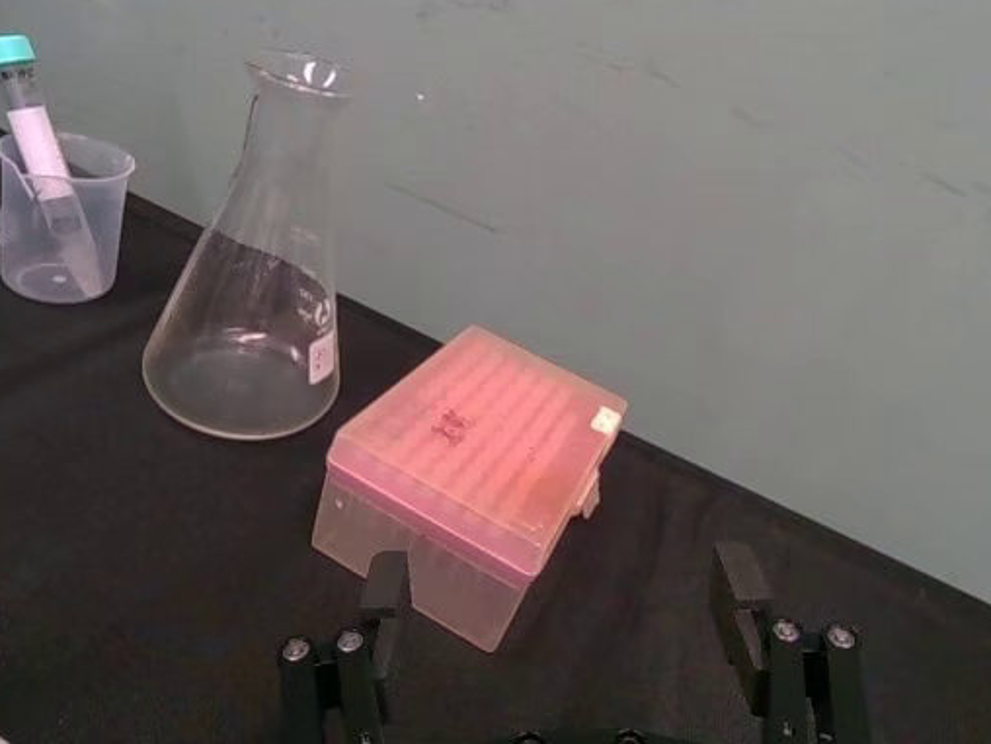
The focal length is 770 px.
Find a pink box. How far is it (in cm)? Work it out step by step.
Position in the image: (467, 467)
Edge pixels: (365, 410), (562, 530)
Size in the image = sqrt((562 - 365)^2 + (530 - 410)^2) = 231 px
Physical size ≈ 8.4 cm
Depth = focal length * physical size / size in the image = 770 * 8.4 / 231 = 28.0 cm
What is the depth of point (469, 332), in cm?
35.8
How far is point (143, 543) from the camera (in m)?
0.271
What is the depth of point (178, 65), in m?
0.782
